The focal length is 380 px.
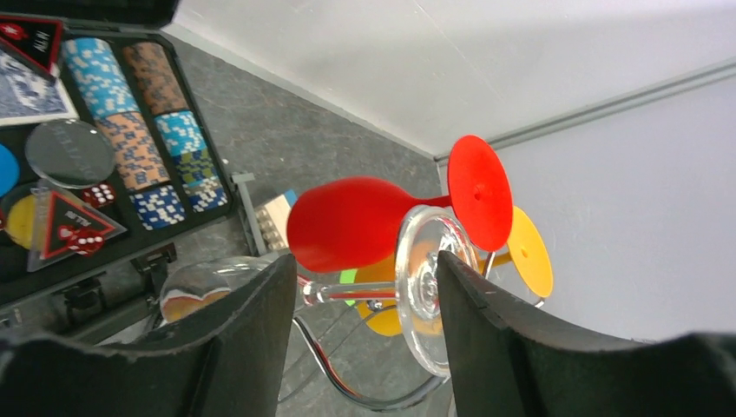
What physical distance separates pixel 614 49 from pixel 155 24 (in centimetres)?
70.9

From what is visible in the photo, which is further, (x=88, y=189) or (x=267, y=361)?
(x=88, y=189)

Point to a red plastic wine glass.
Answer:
(346, 221)

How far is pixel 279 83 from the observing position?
23.52 inches

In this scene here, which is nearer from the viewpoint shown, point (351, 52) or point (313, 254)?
point (313, 254)

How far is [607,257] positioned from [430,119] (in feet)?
1.58

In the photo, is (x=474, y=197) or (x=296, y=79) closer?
(x=474, y=197)

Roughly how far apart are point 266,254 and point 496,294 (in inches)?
16.38

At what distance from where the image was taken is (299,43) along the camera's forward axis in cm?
55.5

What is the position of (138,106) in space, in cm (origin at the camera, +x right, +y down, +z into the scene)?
(-22.7, -10.0, 35.8)

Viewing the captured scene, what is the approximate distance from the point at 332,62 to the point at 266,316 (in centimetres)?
57.6

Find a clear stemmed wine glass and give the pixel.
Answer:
(426,287)

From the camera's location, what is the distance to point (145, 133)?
345mm

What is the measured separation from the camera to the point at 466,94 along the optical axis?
742 mm

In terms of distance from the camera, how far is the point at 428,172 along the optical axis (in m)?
0.96

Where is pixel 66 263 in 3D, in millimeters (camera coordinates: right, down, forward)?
(-242, 42, 292)

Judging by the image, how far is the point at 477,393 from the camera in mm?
91

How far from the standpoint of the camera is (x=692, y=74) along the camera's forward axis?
73.5cm

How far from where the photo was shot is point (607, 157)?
2.683ft
